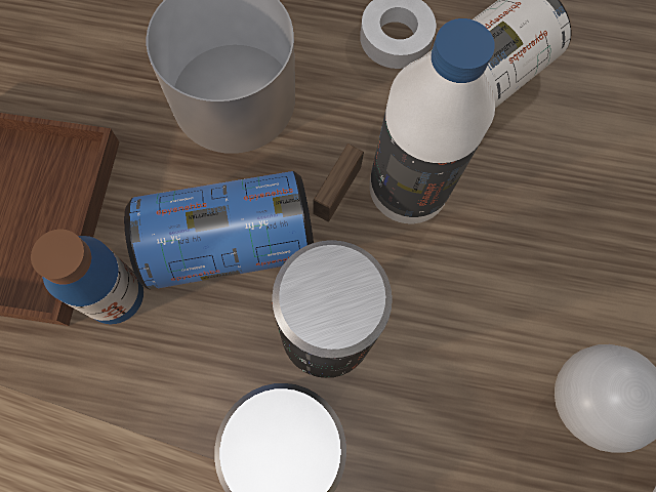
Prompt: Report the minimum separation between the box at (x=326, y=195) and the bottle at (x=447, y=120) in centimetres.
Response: 0.9

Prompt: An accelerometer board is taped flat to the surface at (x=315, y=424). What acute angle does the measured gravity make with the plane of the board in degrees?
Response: 90

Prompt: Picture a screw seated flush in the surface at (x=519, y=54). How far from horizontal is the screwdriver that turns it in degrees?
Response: 53

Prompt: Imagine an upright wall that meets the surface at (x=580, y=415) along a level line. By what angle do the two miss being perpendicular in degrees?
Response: 64

